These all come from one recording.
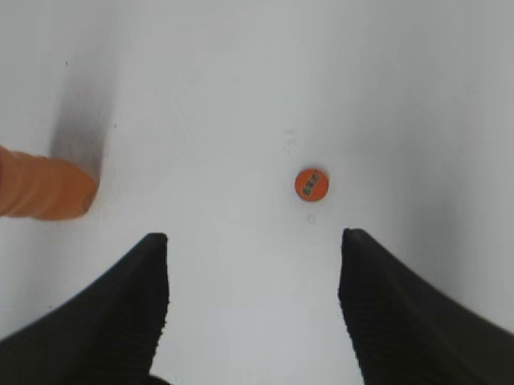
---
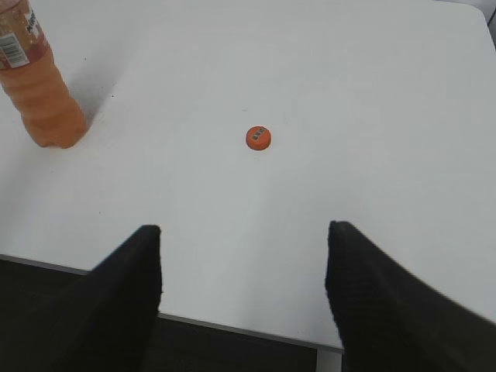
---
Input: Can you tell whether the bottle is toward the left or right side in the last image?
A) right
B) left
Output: B
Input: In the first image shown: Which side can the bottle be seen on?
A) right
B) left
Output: B
